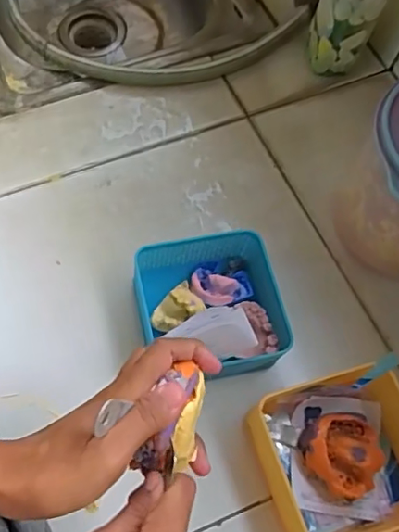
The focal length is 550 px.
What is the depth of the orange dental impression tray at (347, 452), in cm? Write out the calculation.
Endpoints: (341, 412), (342, 502)
True size ≈ 8.2 cm
Size in the image = √((342 − 341)² + (502 − 412)²) = 90 px
Depth = focal length × true size ÷ size in the image = 550 × 8.2 ÷ 90 = 50.1 cm
